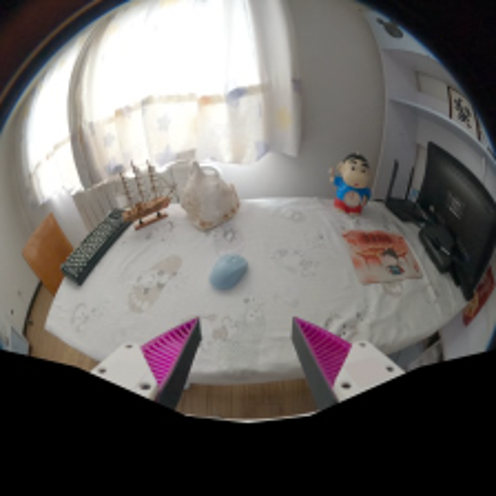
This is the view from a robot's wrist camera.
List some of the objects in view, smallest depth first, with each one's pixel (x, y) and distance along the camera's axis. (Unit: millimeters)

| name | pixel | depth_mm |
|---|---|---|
| blue computer mouse | [226, 271] | 420 |
| black keyboard | [96, 251] | 453 |
| cartoon boy figurine | [388, 260] | 458 |
| red paper booklet | [377, 255] | 474 |
| cartoon boy figurine | [355, 171] | 516 |
| white conch shell | [207, 198] | 538 |
| wooden model ship | [147, 209] | 567 |

